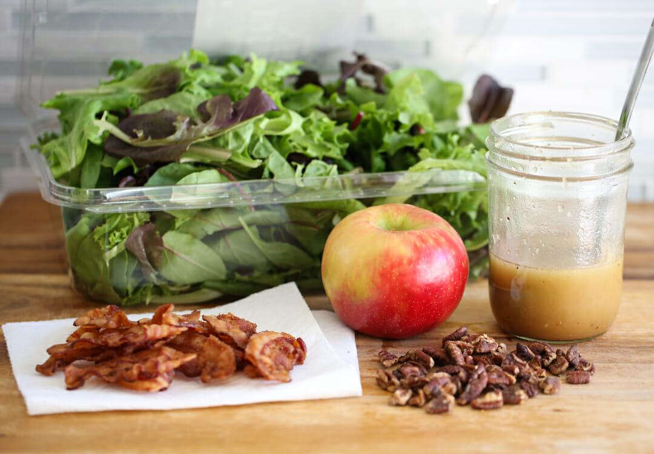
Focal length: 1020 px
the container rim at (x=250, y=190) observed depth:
57.4 centimetres
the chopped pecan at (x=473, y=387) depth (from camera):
48.8 centimetres
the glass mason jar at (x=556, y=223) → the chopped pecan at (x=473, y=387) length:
9.9 centimetres
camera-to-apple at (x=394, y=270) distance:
52.5 centimetres
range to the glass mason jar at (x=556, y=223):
52.5 centimetres
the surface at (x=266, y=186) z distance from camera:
57.6 centimetres
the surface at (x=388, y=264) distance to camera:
52.6 centimetres
